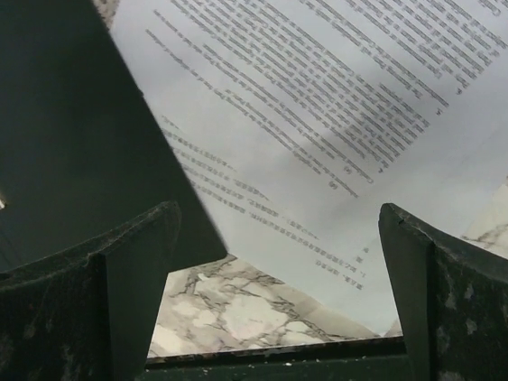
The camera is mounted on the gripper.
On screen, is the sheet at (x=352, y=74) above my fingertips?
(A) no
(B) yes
B
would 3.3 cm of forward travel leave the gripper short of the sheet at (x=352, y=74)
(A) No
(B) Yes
B
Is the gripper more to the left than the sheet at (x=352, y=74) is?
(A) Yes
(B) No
A
